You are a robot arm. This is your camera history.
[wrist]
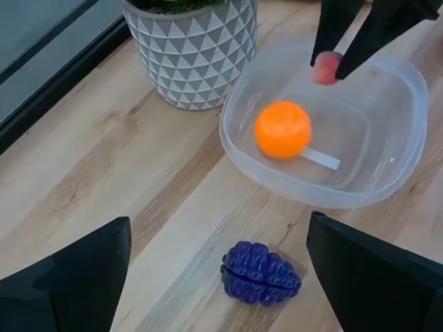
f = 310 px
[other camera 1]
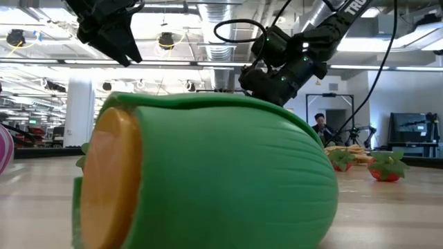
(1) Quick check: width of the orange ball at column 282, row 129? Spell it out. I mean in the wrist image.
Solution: fifty-one millimetres
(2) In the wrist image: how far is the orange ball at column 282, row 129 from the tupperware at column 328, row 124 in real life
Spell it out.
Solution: seventy-nine millimetres
